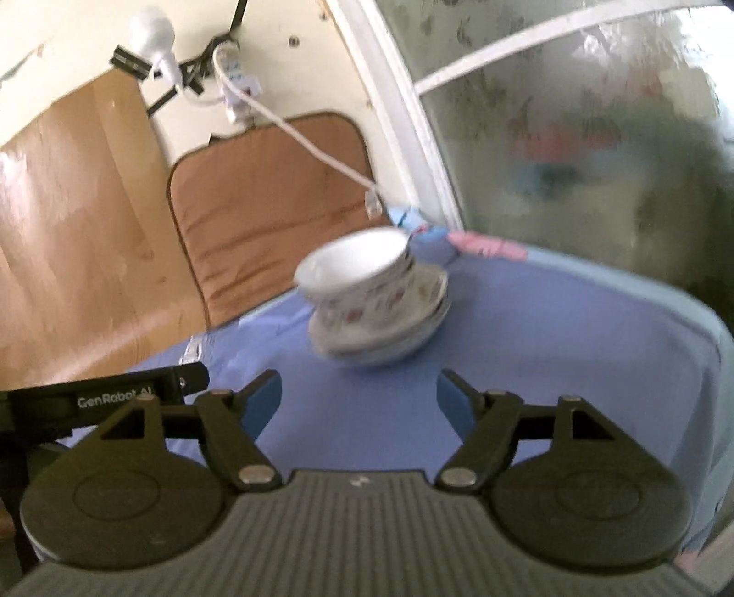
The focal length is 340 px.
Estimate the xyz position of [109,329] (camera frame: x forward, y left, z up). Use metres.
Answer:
(0.517, 0.464, -0.065)

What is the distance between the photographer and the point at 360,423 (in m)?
0.187

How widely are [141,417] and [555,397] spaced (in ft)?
0.566

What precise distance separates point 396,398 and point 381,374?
0.027 metres

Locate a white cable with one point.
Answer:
(330, 160)

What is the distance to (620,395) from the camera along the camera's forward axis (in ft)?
0.407

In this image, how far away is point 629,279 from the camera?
0.197 meters

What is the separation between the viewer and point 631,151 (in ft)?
0.865

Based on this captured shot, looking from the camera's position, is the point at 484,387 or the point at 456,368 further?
the point at 456,368

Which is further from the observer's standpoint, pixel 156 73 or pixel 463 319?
pixel 156 73

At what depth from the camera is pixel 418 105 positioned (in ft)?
1.827

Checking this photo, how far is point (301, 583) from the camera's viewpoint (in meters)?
0.033

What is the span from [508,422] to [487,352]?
0.134m

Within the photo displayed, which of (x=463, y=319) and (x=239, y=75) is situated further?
(x=239, y=75)

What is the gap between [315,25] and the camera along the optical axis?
1.758 ft

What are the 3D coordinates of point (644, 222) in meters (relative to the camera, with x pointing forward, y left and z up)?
(0.291, -0.338, 0.085)

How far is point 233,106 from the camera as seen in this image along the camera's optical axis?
0.482 metres

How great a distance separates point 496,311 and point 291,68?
1.924 feet
